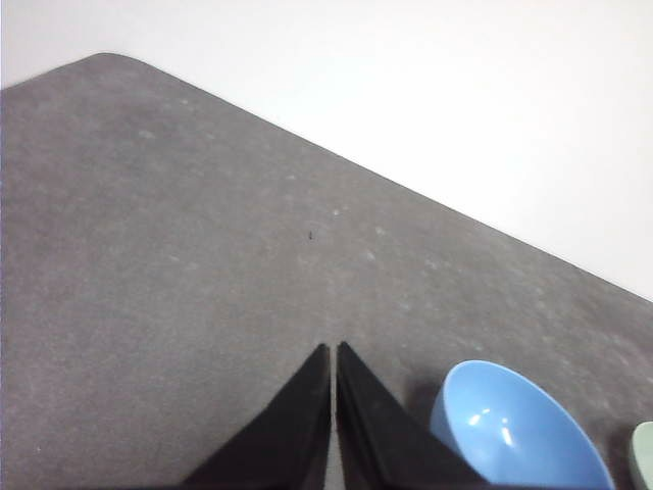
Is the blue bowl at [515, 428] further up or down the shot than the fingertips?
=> down
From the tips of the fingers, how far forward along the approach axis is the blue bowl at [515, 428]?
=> ~19.3 centimeters
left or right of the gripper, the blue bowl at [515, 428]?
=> right
